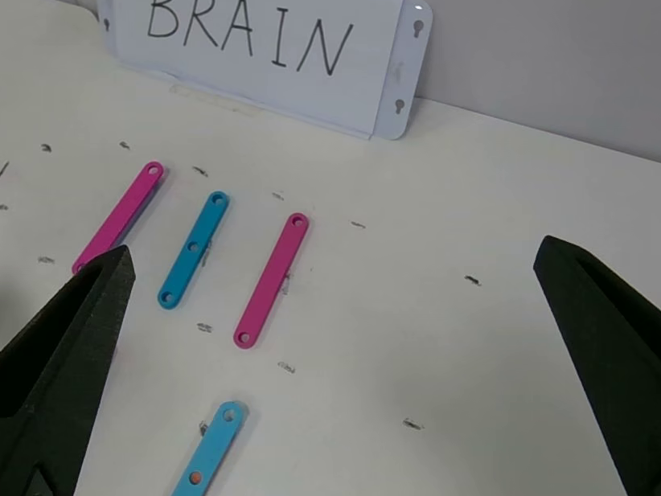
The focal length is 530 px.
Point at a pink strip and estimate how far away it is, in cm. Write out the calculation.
Pixel: (277, 267)
Edges: (240, 347), (302, 214)
Apparent size = sqrt((302 - 240)^2 + (347 - 214)^2) = 147 px
True size ≈ 12.9 cm
Depth = focal length * true size / apparent size = 530 * 12.9 / 147 = 46.5 cm
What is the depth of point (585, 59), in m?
0.402
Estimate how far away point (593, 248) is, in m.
0.424
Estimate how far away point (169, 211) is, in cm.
48.7
